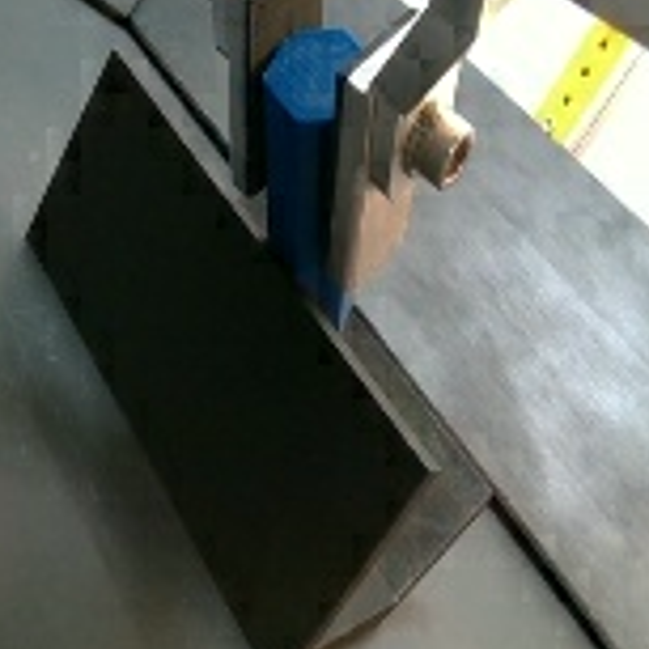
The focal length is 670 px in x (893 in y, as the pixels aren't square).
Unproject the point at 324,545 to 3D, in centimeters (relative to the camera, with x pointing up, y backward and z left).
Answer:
(-3.4, -13.5, 0.0)

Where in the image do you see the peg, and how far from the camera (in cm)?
[299, 129], 13.1 cm

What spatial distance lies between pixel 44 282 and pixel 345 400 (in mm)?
93

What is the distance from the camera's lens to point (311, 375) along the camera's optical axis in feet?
0.46

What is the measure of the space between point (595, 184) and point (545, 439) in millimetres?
166

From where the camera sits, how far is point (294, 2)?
138mm

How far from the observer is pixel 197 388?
0.15 m

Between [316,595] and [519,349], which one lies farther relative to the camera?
[519,349]

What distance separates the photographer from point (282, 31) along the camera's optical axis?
13.8 cm

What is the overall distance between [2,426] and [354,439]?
0.231 feet

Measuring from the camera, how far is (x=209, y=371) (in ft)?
0.50

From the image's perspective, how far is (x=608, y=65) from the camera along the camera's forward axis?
0.52 m

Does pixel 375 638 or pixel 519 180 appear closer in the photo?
pixel 375 638

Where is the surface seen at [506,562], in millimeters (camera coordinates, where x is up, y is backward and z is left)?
(-82, -311, -83)

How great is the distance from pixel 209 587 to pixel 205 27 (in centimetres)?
42.0

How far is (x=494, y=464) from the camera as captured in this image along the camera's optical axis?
35.6cm

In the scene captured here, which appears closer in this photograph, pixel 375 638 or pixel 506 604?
pixel 375 638

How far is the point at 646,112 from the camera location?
0.54 m
